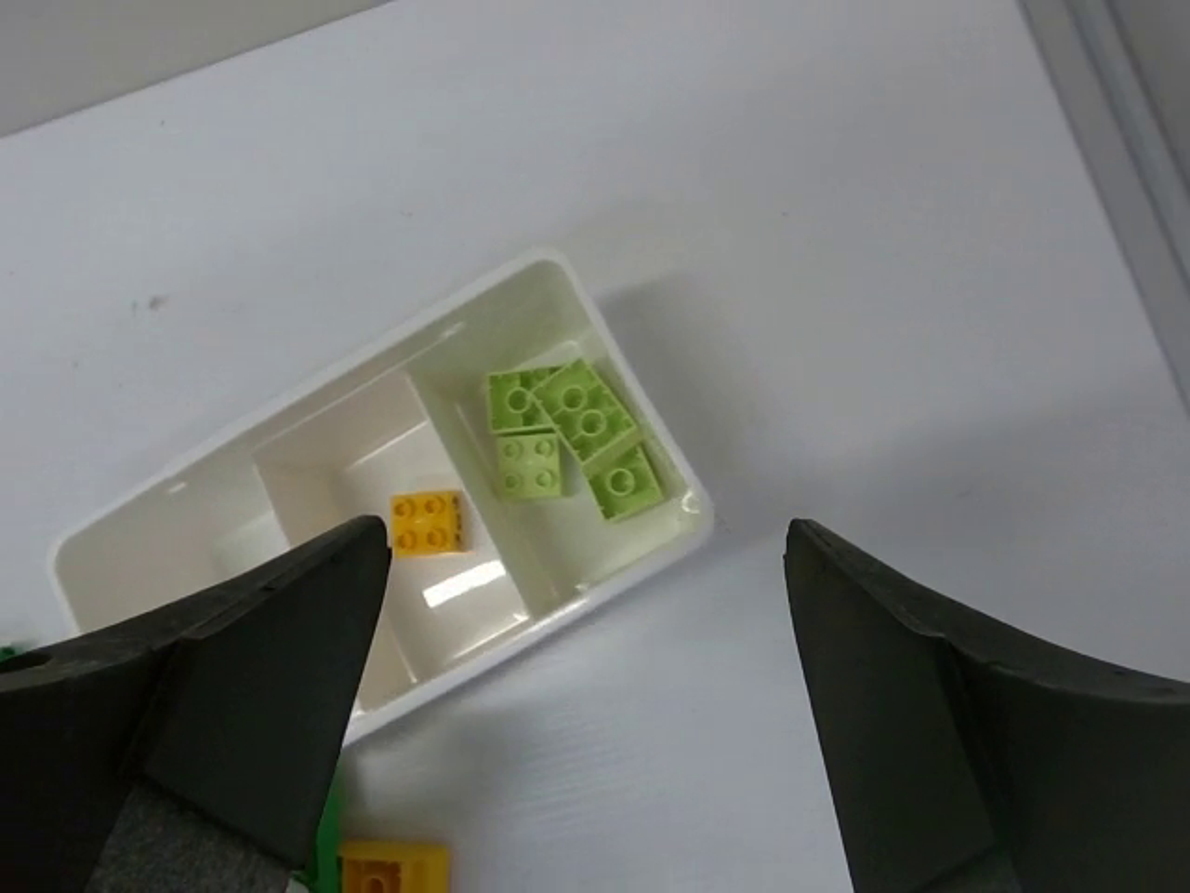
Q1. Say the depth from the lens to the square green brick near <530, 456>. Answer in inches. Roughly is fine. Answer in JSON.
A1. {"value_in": 14}

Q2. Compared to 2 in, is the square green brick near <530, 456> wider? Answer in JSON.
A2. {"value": false}

